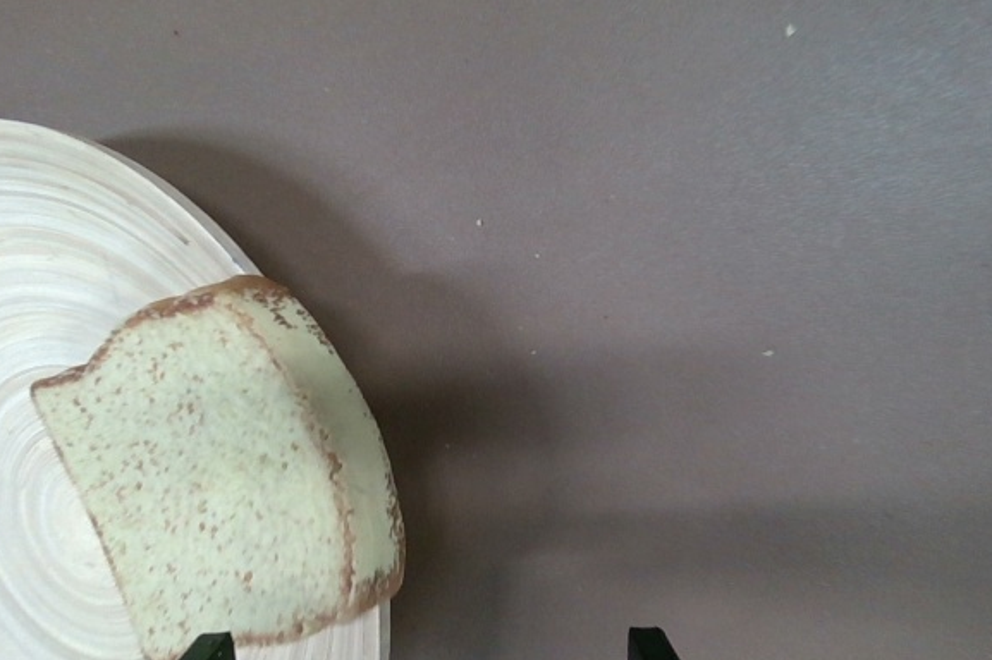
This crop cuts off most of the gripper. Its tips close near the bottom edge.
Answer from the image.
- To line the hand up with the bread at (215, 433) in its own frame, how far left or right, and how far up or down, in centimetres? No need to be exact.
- 6 cm left; 5 cm up
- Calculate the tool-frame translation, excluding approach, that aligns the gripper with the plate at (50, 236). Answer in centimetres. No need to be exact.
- 14 cm left; 11 cm up
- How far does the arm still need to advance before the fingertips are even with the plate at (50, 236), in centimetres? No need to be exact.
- 8 cm
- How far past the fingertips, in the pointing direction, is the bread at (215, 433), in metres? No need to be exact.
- 0.02 m
